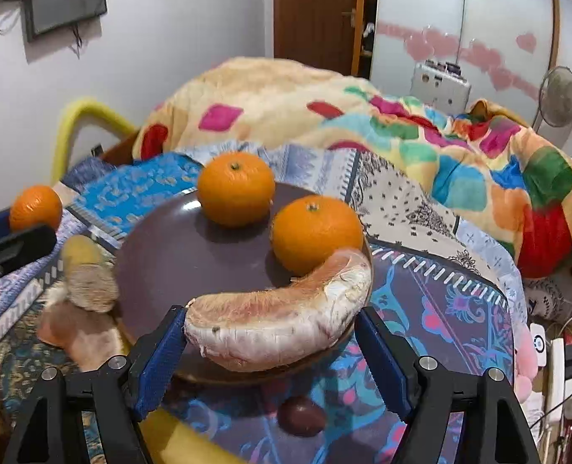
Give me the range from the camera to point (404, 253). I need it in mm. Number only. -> 207
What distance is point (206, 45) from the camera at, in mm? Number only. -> 1457
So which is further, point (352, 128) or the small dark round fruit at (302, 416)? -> point (352, 128)
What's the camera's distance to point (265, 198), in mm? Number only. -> 205
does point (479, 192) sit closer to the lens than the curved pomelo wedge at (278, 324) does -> No.
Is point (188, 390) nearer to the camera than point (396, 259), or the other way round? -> point (188, 390)
